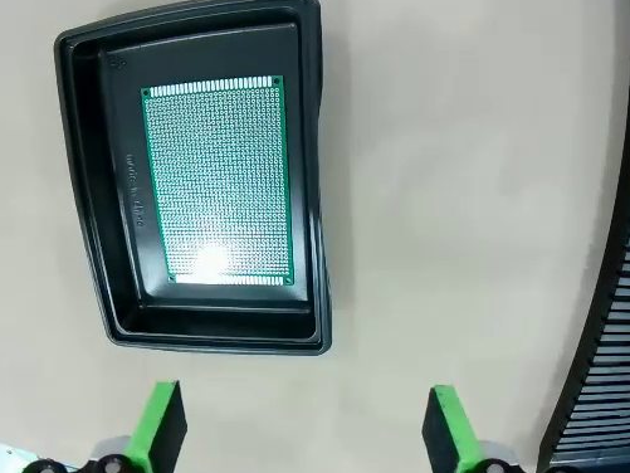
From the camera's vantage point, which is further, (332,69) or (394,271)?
(394,271)

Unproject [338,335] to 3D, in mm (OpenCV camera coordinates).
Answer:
(15, 61, 276)

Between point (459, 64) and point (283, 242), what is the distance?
137 mm

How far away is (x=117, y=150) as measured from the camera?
246mm

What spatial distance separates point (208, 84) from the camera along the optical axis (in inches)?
8.94

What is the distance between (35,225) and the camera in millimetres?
271

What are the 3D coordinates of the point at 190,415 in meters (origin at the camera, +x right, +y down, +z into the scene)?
(-0.095, 0.136, 0.317)

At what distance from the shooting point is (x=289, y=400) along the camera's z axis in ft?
0.983

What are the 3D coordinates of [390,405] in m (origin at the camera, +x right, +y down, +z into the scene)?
(0.053, 0.116, 0.293)

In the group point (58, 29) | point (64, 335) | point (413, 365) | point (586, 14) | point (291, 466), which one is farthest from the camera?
point (291, 466)

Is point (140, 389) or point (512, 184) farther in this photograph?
point (140, 389)

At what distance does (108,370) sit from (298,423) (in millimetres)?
151

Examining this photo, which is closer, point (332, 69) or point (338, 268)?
point (332, 69)

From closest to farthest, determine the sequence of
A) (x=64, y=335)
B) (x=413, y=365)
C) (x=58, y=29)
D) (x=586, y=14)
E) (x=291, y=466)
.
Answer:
(x=586, y=14), (x=58, y=29), (x=413, y=365), (x=64, y=335), (x=291, y=466)

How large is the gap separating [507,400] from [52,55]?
0.374 metres

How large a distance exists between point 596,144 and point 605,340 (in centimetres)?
11.9

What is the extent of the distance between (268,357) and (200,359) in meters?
0.049

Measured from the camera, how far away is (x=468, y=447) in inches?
3.87

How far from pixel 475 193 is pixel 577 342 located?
0.428 ft

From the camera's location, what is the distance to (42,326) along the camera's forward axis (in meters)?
0.303

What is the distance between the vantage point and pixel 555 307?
0.830ft

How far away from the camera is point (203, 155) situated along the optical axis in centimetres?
24.2

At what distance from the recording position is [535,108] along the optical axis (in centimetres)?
21.4
